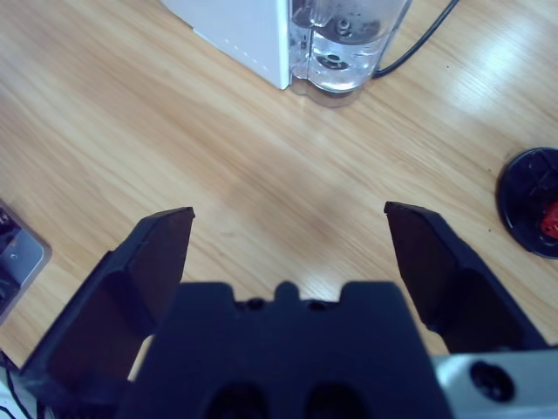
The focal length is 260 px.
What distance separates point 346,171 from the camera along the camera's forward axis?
25.9 cm

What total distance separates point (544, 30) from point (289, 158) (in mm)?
332

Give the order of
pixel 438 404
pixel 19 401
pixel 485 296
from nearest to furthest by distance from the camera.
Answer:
pixel 438 404, pixel 485 296, pixel 19 401

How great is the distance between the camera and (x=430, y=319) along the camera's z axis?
0.09 meters

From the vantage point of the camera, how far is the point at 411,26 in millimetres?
279

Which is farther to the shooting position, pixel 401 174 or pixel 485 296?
pixel 401 174

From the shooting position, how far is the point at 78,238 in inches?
10.01

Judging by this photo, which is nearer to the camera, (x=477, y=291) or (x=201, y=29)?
(x=477, y=291)

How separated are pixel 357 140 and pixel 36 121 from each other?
1.129 ft

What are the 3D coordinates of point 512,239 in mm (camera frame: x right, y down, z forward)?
(219, 17, 248)

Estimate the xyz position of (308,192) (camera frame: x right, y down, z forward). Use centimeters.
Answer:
(2.2, -2.9, 25.7)

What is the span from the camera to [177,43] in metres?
0.28

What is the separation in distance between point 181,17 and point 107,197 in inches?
8.14

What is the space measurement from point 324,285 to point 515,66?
0.31m

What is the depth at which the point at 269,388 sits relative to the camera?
0.04 meters

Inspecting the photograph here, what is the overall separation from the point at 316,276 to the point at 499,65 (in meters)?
0.30

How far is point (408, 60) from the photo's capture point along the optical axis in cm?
27.4

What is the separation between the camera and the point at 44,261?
248mm

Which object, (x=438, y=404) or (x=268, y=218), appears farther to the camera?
(x=268, y=218)

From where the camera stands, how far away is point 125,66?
278mm

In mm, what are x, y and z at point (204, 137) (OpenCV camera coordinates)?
(-84, -87, 266)

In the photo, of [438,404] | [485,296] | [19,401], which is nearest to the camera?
[438,404]

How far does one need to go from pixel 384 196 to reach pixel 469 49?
0.19 m
